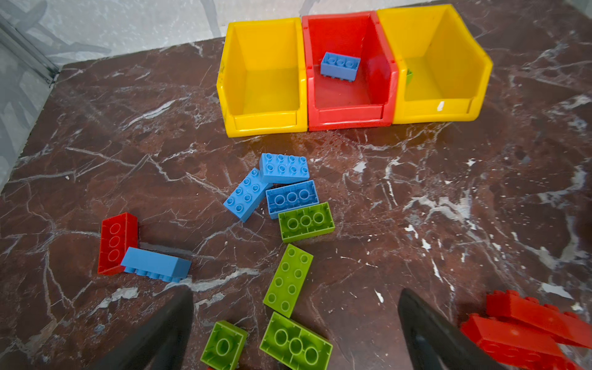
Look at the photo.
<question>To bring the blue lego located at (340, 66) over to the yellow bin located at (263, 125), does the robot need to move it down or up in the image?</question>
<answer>Down</answer>
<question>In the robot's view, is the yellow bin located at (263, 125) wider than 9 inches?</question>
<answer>No</answer>
